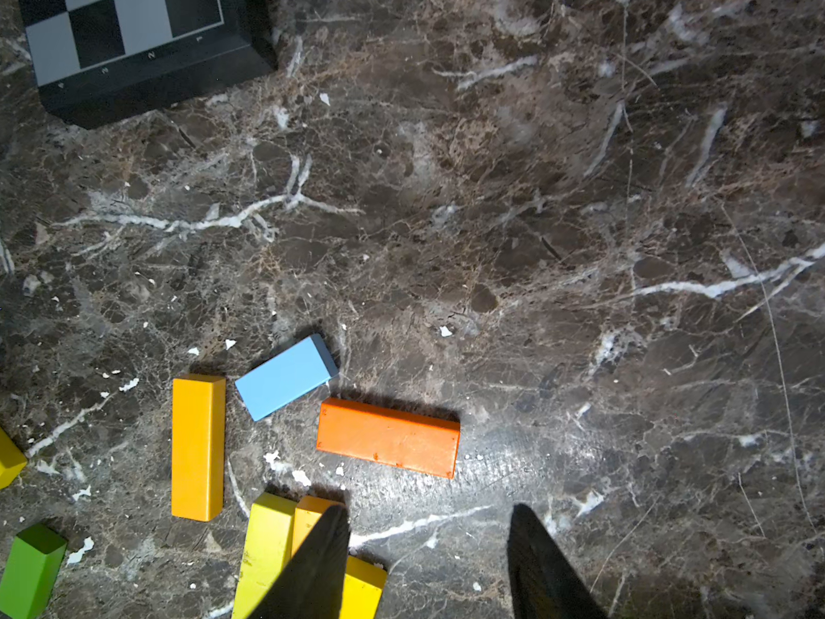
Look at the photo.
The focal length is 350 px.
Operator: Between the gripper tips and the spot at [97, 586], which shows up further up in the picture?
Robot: The gripper tips.
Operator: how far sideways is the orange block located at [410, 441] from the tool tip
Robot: Left 1.0 cm.
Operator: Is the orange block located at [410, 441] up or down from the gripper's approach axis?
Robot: Down.
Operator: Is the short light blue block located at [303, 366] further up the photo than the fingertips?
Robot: Yes.
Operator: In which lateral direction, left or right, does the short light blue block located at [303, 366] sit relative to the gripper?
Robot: Left.
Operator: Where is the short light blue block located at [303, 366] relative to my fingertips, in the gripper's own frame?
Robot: Left 7.8 cm, down 3.6 cm, forward 12.1 cm.
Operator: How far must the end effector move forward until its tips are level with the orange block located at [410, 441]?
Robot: Roughly 9.8 cm.
